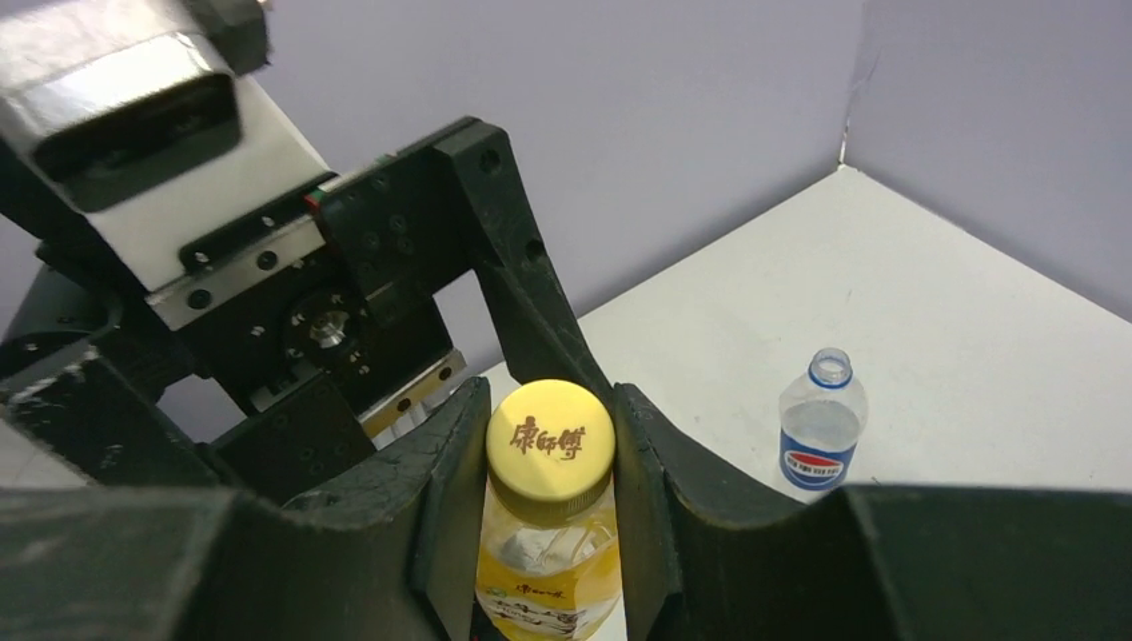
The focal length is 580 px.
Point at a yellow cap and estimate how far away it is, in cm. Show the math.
Position in the image: (551, 440)
Edge pixels: (550, 379), (550, 524)
Size in pixels = 524 - 379 = 145 px
True size ~ 3.2 cm
Distance from the camera = focal length * true size / size in pixels = 580 * 3.2 / 145 = 12.8 cm
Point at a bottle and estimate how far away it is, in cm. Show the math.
Position in the image: (822, 403)
Edge pixels: (781, 419), (865, 419)
Size in pixels = 865 - 781 = 84 px
True size ~ 6.4 cm
Distance from the camera = focal length * true size / size in pixels = 580 * 6.4 / 84 = 44.2 cm
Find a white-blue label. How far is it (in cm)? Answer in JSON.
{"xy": [814, 468], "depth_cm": 50.5}
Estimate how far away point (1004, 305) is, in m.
0.687
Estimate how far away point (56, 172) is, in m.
0.115
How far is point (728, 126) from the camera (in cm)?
74.8
